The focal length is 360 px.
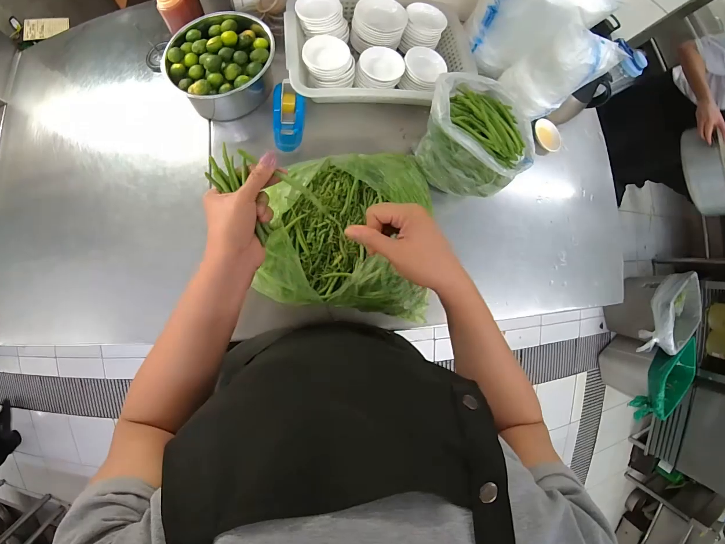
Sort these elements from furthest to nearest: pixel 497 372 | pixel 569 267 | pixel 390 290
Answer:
pixel 569 267
pixel 390 290
pixel 497 372

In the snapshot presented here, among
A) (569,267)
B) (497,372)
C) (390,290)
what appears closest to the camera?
(497,372)

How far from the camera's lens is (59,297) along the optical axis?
0.505m

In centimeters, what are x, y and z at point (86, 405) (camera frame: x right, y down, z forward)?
(-126.6, 62.0, 120.8)

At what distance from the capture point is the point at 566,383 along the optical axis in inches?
68.21

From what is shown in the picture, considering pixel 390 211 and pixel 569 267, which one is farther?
pixel 569 267

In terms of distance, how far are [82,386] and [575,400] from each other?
2627mm

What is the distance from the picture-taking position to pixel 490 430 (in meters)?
0.229

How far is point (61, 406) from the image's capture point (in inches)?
46.49

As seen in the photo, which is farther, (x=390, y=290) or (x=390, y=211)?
(x=390, y=290)

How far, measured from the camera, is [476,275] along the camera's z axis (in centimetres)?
65.4

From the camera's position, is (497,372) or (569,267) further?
(569,267)

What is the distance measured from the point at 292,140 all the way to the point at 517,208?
1.465ft

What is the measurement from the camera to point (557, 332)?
65.71 inches

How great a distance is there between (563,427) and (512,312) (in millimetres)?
1619

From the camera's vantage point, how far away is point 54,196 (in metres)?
0.479

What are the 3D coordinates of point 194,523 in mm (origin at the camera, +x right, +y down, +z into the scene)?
(-94, 150, 155)

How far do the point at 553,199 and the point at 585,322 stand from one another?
1413mm

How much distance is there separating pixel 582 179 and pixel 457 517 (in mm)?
781

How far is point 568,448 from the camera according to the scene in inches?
67.00

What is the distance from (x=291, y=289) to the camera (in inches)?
20.92

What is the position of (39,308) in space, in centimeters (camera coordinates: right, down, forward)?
(-64.8, 6.3, 49.8)

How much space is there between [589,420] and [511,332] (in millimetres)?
917
